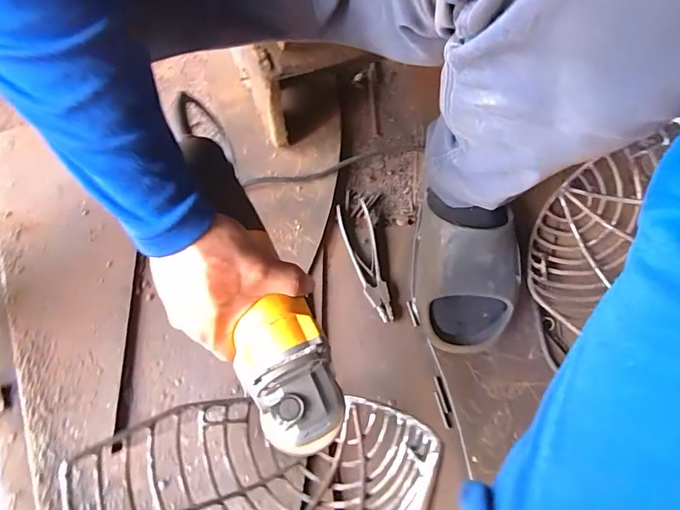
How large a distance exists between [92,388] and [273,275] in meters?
0.278

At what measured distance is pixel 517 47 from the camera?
0.604ft

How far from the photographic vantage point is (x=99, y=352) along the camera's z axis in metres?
0.503

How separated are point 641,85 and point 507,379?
386mm

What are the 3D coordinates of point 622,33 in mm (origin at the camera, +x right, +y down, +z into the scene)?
(99, -78, 156)

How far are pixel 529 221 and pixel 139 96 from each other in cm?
45.6

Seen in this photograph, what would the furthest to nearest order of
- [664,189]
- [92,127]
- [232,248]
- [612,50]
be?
[232,248] > [92,127] > [664,189] > [612,50]

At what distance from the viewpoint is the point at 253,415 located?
469 mm

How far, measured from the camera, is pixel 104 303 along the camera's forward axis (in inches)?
20.82

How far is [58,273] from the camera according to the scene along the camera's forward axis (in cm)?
54.2

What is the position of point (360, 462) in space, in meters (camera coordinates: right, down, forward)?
(0.020, 0.189, 0.421)

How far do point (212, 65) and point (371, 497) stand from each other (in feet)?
1.952

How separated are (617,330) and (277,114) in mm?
462

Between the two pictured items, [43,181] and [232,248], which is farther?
[43,181]

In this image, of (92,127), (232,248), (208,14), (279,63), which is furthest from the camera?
(279,63)

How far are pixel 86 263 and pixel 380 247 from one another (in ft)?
1.131

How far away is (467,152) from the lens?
0.376m

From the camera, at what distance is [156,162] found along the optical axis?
29.3cm

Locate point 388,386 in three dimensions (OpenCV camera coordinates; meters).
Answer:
(0.054, 0.146, 0.508)

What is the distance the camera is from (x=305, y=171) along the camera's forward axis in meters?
0.612

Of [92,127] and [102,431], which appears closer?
[92,127]

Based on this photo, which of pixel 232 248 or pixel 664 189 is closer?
pixel 664 189

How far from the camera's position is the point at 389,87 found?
70.0cm
